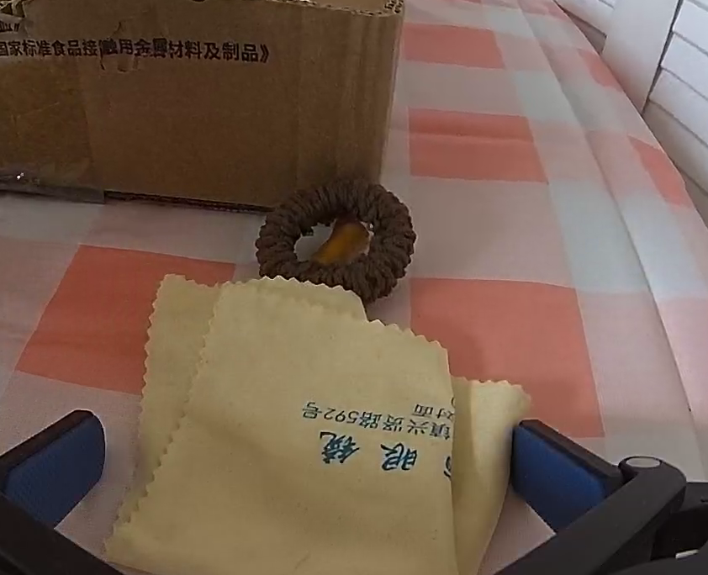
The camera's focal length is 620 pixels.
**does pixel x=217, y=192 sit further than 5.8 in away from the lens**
yes

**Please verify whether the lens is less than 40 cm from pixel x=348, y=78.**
yes

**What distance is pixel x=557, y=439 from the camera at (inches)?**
The depth is 5 in.

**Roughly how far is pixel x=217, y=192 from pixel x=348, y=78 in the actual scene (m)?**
Somewhere around 0.06 m.

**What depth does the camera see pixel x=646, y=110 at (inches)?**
The depth is 15 in.

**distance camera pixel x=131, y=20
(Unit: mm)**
About 167 mm from the camera.

